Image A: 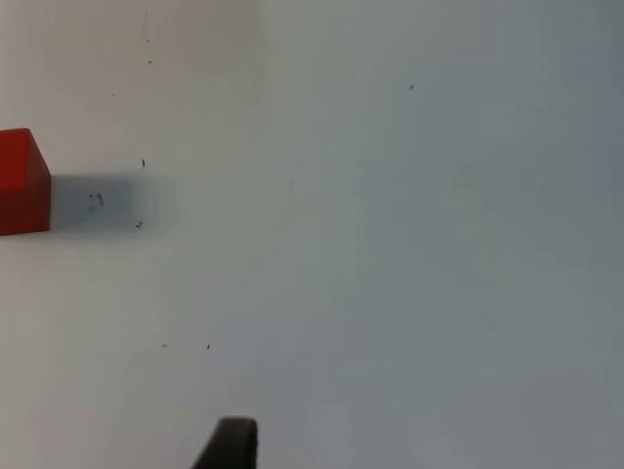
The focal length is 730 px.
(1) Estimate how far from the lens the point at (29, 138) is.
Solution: 47.9 centimetres
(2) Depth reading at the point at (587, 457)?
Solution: 42.2 centimetres
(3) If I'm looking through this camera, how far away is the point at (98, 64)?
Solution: 58.6 centimetres
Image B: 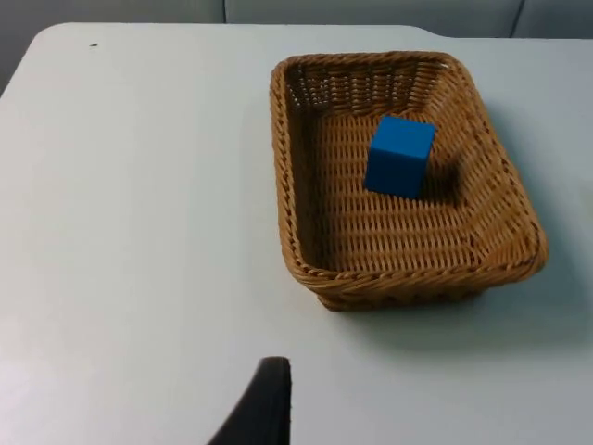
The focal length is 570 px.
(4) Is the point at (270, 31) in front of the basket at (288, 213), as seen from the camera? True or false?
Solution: false
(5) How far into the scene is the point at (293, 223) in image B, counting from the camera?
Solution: 44.1 centimetres
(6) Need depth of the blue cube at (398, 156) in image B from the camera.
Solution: 50.0 centimetres
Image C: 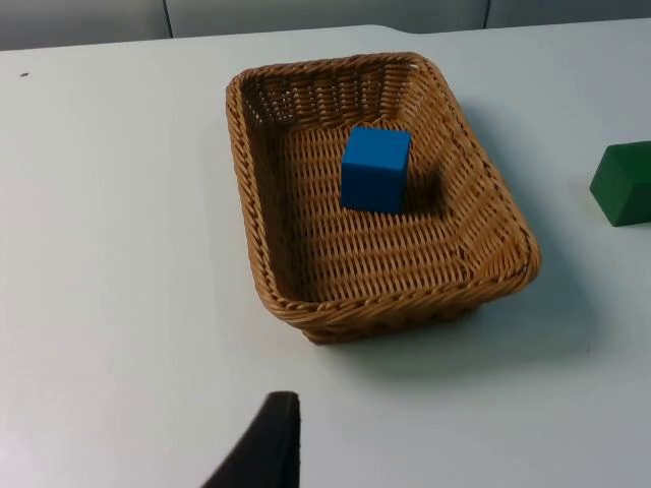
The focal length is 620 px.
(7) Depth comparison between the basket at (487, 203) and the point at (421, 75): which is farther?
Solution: the point at (421, 75)
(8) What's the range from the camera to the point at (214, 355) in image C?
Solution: 45.9 centimetres
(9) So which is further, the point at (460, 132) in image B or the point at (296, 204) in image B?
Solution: the point at (460, 132) in image B
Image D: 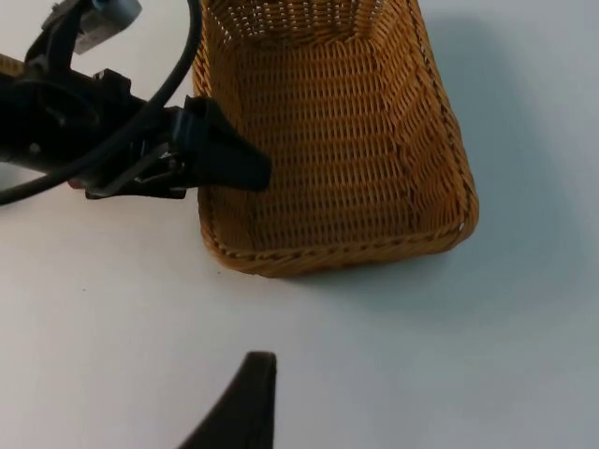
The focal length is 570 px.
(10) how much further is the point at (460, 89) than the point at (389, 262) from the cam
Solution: 8.5 centimetres
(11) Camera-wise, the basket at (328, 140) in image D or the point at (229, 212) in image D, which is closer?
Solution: the point at (229, 212) in image D
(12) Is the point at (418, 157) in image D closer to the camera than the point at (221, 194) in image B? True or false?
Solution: true
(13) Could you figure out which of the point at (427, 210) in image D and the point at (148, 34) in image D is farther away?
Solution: the point at (148, 34) in image D
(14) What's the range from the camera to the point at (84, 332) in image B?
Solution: 45.1 centimetres
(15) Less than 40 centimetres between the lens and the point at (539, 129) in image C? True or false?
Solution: false
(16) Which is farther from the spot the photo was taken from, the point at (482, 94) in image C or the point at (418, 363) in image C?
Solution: the point at (482, 94) in image C
